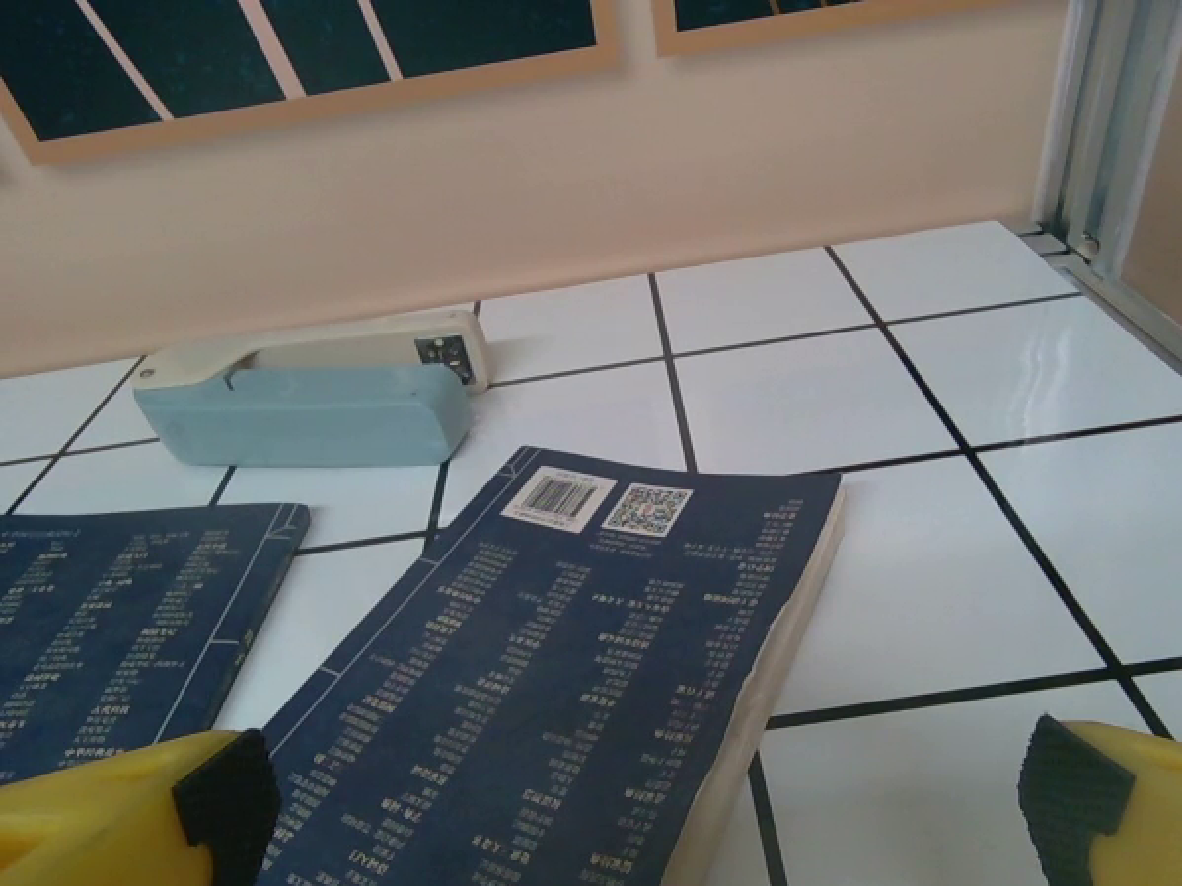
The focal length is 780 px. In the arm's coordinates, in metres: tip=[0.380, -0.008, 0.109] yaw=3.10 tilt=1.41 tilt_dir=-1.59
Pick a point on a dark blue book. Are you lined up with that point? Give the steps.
Dark blue book: at (571, 689)
Spot straight below the gripper: below the picture
Offset right in the picture ≈ -0.032 m
Offset up in the picture ≈ 0.085 m
Picture right, in the arm's axes = (cos(yaw), sin(yaw)) = (cos(3.10), sin(3.10)) = (-0.999, 0.042)
Picture up, in the arm's axes = (-sin(yaw), cos(yaw)) = (-0.042, -0.999)
Move = offset right * picture right + offset up * picture up = -0.032 * (-0.999, 0.042) + 0.085 * (-0.042, -0.999) = (0.028, -0.086) m
Goal = tip + move = (0.380, -0.008) + (0.028, -0.086) = (0.408, -0.094) m
Distance to move = sqrt(0.028^2 + (-0.086)^2) = 0.090 m
Lined up (within 0.02 m)? 0.090 >= 0.02, so no
